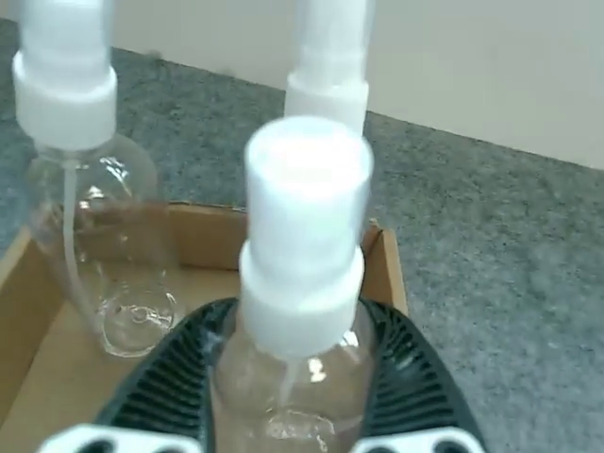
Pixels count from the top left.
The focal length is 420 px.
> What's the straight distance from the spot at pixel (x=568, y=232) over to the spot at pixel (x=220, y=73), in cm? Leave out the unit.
28.2
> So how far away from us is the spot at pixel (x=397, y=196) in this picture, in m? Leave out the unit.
0.272
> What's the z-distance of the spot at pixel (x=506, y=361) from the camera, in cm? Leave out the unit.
20.3
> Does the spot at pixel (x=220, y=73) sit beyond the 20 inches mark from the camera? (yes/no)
No
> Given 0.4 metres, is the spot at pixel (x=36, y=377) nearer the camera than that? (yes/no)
Yes
